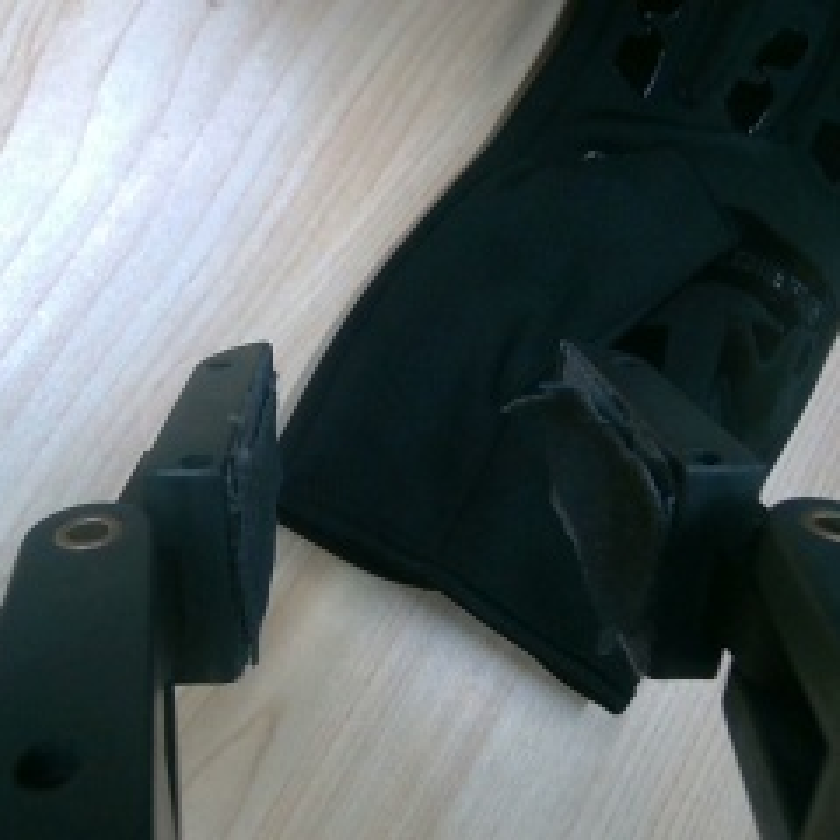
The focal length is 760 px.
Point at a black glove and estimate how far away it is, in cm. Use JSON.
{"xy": [656, 225], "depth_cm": 18.0}
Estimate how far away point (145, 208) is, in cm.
18.0
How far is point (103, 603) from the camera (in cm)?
6.5
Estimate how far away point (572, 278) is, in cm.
17.6
